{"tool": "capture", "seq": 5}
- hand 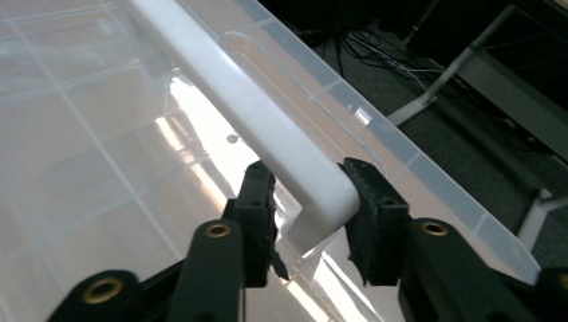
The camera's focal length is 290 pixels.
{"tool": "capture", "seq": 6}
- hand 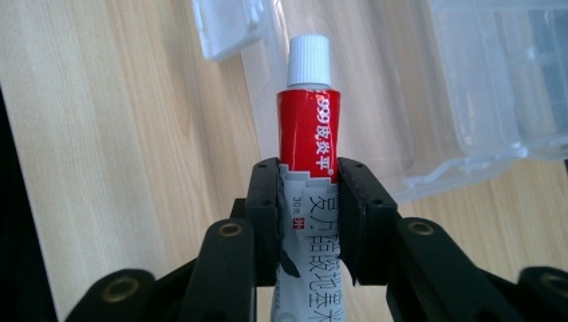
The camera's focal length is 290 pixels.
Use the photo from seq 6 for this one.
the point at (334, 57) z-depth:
0.30 m
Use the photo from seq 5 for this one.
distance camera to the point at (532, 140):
1.62 m
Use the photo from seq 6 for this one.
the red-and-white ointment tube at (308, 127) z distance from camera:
0.09 m
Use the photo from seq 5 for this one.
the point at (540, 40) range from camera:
1.32 m
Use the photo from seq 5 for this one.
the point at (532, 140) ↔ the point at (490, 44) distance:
0.63 m
